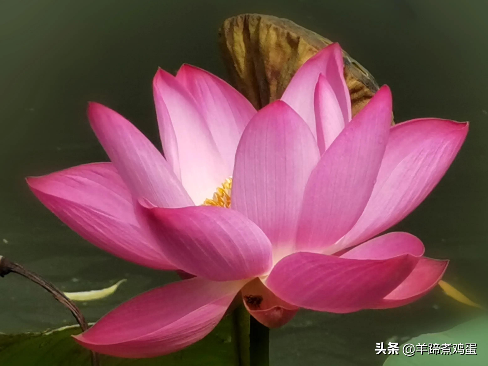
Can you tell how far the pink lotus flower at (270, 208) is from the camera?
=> 0.296 m
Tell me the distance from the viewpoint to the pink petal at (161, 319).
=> 0.306 m
